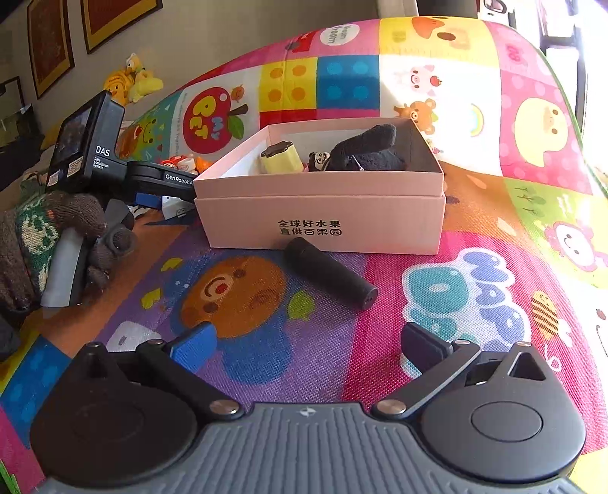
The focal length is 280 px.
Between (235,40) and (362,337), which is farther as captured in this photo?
(235,40)

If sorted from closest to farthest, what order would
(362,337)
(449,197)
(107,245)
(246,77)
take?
(362,337) → (107,245) → (449,197) → (246,77)

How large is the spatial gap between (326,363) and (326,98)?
1.298ft

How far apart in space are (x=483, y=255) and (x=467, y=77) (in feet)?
1.058

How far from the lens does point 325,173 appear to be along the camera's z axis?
18.9 cm

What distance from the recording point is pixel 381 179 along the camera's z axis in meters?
0.182

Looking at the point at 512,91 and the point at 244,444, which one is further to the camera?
the point at 512,91

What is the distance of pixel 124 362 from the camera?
0.234 ft

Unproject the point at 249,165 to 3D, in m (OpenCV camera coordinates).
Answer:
(-0.068, -0.106, 0.315)

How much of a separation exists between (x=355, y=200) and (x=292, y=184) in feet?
0.150

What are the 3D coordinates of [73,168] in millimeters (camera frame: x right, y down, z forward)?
(-180, -67, 154)

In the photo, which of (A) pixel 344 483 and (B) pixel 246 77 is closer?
(A) pixel 344 483

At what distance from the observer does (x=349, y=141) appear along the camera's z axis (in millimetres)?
195

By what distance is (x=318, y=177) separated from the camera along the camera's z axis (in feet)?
0.631

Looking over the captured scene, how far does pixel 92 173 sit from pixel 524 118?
56.0 centimetres

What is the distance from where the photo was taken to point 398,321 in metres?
0.167

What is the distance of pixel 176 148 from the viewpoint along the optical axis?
1.604 feet

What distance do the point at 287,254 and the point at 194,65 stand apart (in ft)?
4.662

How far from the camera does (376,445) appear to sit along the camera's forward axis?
0.045m

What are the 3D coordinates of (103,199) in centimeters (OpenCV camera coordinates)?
(-17.9, -5.0, 19.7)

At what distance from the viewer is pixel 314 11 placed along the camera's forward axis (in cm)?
89.7

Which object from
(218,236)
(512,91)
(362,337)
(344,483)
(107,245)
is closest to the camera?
(344,483)

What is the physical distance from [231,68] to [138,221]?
341 millimetres
